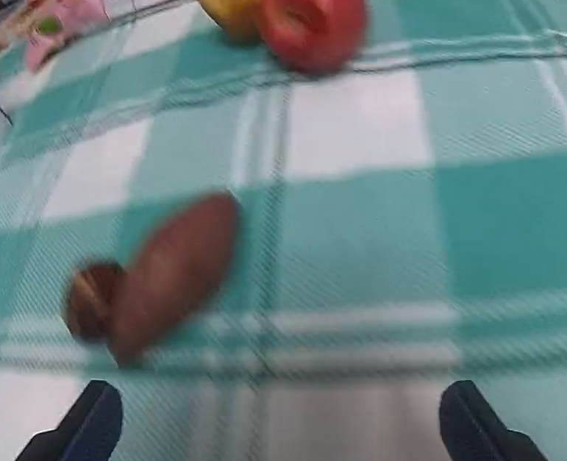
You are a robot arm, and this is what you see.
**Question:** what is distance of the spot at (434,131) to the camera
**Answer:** around 21.4 centimeters

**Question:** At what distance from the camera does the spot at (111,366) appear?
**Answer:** around 19.5 centimeters

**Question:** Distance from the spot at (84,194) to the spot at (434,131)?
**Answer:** around 21.4 centimeters

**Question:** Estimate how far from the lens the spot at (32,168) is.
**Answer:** around 31.9 centimeters

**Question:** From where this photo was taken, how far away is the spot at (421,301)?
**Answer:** around 16.9 centimeters

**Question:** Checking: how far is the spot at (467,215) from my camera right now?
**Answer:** around 18.3 centimeters

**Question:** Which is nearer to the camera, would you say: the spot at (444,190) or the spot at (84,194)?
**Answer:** the spot at (444,190)

